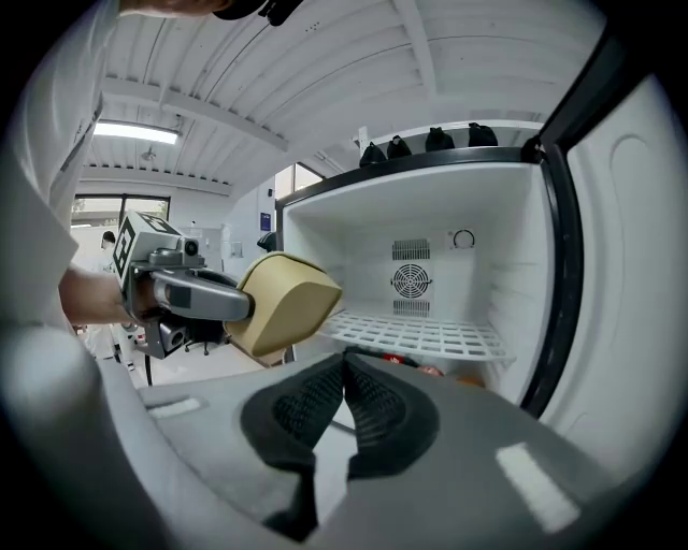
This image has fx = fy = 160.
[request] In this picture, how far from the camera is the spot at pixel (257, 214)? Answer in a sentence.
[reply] In camera coordinates, the spot at pixel (257, 214) has a depth of 3.4 m.
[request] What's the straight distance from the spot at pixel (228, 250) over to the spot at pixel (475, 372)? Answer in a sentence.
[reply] The vector from the spot at pixel (228, 250) to the spot at pixel (475, 372) has a length of 3.8 m.
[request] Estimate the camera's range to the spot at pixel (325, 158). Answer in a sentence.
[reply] The spot at pixel (325, 158) lies at roughly 4.3 m from the camera.
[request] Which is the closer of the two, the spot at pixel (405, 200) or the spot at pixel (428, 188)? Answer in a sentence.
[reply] Between the spot at pixel (405, 200) and the spot at pixel (428, 188), the one closer to the camera is the spot at pixel (428, 188).
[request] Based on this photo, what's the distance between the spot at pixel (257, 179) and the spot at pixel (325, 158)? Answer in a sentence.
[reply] Measured in 3D, the distance from the spot at pixel (257, 179) to the spot at pixel (325, 158) is 2.8 m.
